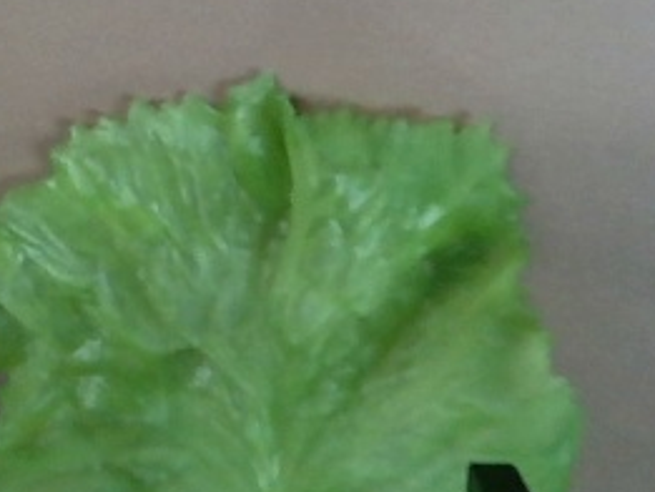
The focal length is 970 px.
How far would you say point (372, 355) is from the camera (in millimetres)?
192

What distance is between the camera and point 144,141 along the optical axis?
18.1 cm

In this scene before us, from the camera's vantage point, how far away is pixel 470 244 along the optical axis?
18.9 cm

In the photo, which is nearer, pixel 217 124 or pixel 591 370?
pixel 217 124

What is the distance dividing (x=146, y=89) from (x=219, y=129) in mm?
16

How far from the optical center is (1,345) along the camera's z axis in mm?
192

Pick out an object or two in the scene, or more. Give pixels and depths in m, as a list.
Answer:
- lettuce leaf (262, 377): 0.192 m

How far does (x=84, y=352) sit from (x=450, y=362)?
0.07m

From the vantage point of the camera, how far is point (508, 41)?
0.597ft

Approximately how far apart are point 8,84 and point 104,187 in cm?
2.7

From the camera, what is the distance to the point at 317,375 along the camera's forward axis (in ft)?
0.63

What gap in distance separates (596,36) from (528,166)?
1.09 inches

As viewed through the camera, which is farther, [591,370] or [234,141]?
[591,370]

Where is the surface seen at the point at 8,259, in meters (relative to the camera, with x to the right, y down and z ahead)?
(-0.062, 0.003, 0.185)

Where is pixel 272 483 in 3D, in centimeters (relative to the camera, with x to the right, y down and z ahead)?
(-1.1, 4.6, 19.7)

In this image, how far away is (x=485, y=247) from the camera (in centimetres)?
19.0

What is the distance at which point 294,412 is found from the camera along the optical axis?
0.636 feet
